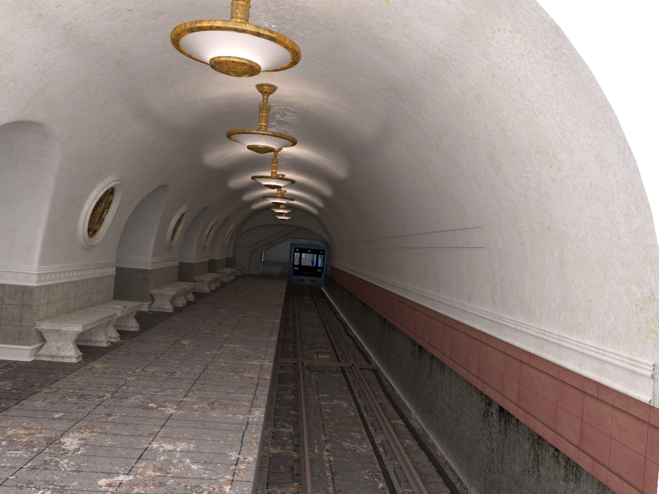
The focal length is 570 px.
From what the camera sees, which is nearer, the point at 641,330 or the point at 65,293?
the point at 641,330

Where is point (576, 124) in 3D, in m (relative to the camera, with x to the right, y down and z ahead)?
(1.67, -0.83, 3.86)

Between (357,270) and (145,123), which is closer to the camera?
(145,123)

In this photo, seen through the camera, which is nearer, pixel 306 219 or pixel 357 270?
pixel 357 270

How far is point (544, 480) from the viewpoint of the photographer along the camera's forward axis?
5073 mm

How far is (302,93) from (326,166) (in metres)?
5.43

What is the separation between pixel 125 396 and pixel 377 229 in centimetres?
877

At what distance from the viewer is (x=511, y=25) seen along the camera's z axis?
3772mm

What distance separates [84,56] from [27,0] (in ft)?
4.04

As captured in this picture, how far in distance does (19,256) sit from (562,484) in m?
6.79

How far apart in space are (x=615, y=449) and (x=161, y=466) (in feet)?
10.8

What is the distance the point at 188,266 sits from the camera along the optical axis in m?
19.4

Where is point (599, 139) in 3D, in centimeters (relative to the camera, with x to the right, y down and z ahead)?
(175, -69, 369)

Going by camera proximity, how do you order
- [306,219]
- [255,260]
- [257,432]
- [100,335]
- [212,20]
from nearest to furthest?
[212,20]
[257,432]
[100,335]
[306,219]
[255,260]

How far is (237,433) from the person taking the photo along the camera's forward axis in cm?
527

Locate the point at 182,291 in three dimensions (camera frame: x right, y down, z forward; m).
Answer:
(-3.71, 1.13, 14.40)

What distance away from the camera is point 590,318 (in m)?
4.31

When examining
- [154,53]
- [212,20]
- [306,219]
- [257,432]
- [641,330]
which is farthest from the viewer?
[306,219]

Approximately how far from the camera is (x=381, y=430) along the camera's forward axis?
8.87 meters

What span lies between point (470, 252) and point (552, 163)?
2.81 m

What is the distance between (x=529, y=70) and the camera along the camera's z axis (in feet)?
13.1

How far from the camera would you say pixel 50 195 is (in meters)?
7.28

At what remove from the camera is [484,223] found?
6.39m
